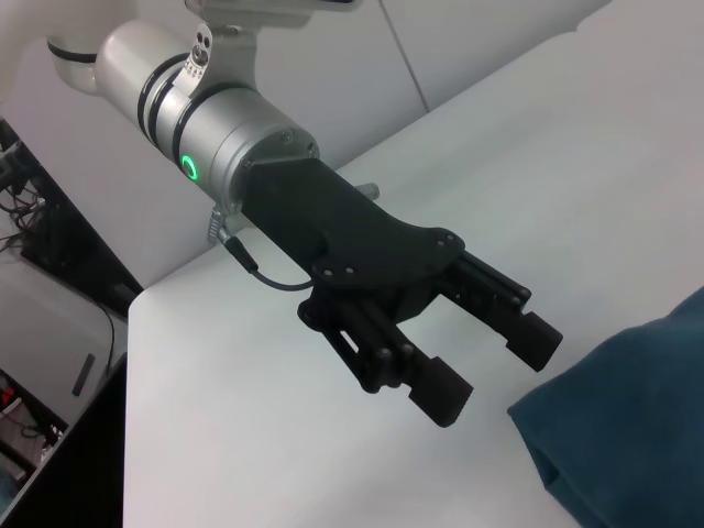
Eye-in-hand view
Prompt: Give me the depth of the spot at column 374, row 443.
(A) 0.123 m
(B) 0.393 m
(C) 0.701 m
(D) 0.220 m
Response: (B) 0.393 m

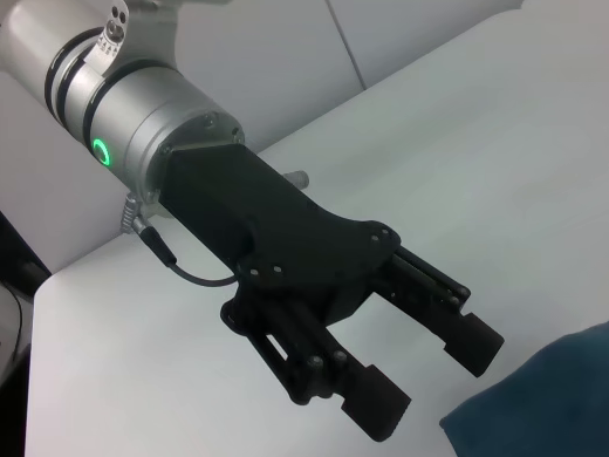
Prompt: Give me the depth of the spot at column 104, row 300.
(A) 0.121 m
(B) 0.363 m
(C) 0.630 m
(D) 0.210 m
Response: (C) 0.630 m

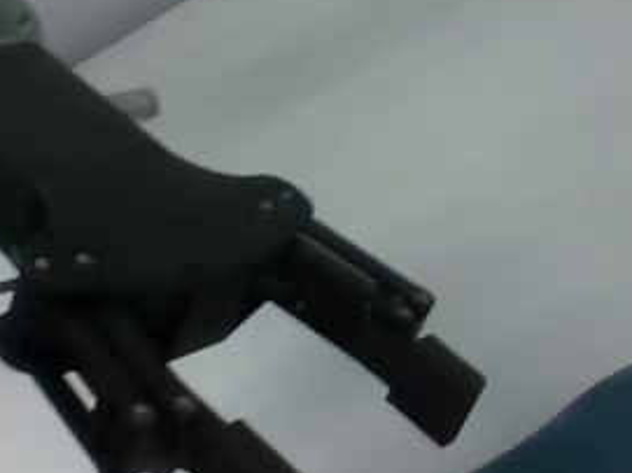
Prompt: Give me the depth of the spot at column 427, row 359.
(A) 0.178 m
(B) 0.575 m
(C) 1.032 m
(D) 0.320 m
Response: (D) 0.320 m

